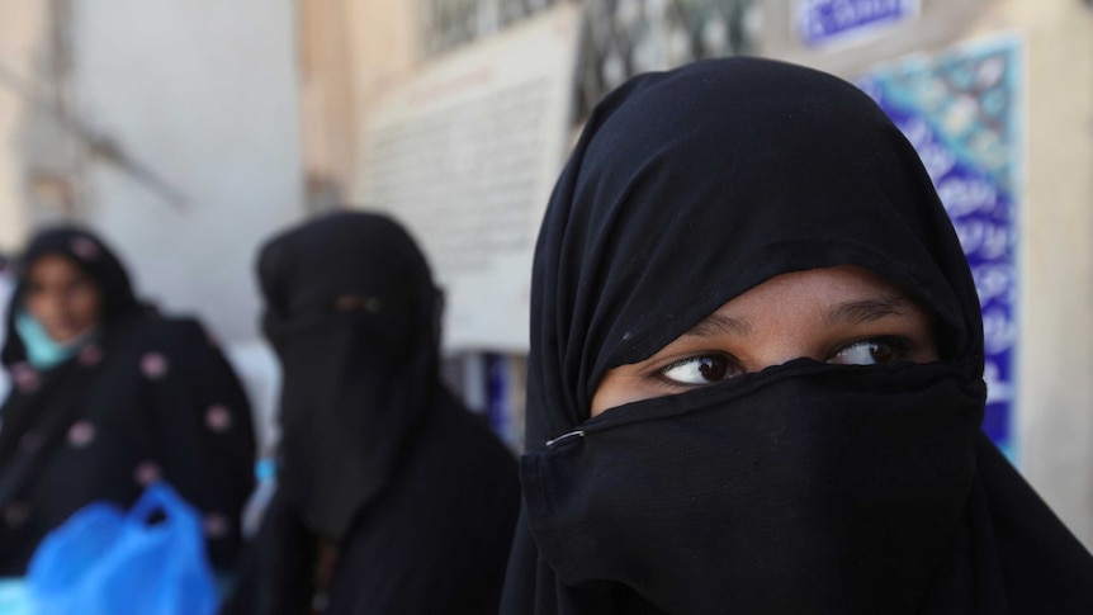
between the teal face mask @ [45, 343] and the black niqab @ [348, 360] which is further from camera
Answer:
the teal face mask
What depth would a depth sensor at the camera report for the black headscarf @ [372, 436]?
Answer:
roughly 1.40 m
